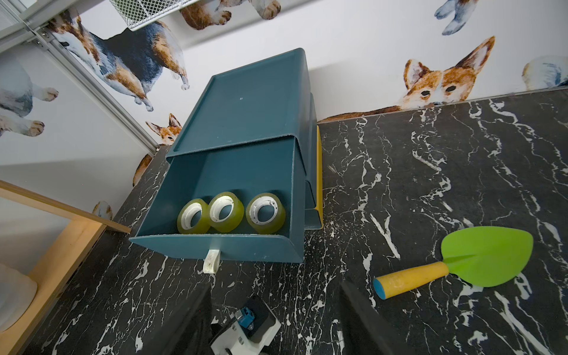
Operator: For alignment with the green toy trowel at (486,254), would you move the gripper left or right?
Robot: Right
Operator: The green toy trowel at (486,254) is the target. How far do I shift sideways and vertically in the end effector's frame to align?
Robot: Right 291 millimetres; down 121 millimetres
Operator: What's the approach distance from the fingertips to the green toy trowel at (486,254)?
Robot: 143 millimetres
